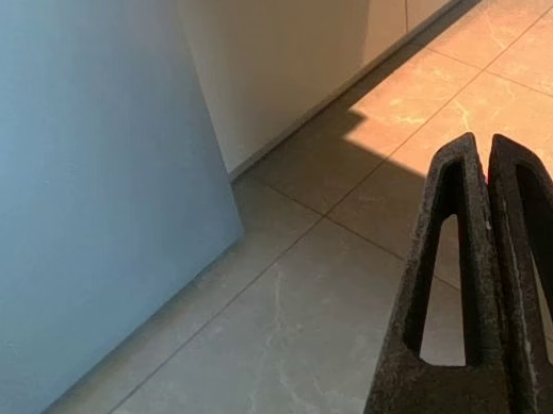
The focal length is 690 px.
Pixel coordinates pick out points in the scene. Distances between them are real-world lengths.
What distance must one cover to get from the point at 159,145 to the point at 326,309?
0.420 metres

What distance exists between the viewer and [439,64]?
1.727 metres

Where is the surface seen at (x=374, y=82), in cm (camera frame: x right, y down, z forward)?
(24.6, -31.4, 171.1)

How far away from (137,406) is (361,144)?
0.716 m

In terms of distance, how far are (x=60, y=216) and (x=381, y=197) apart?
64.4 centimetres

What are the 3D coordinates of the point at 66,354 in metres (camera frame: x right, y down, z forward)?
(-0.326, 0.236, 1.215)

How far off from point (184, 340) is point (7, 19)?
64.0 cm

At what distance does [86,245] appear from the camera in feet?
3.740

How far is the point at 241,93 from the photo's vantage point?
135.4 centimetres

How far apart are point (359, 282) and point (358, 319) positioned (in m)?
0.083

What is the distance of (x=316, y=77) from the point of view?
149.7 cm

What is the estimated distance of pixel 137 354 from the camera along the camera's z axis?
1.302 m

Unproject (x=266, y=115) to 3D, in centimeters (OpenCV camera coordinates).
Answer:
(-1.4, -18.8, 143.5)

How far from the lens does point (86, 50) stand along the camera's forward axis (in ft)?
3.233

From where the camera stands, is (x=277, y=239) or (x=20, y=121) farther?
(x=277, y=239)

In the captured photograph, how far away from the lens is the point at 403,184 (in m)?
1.466

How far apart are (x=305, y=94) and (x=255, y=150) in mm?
164

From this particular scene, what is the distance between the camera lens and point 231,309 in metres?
1.331

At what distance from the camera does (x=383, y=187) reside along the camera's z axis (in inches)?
57.91

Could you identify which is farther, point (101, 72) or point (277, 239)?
point (277, 239)
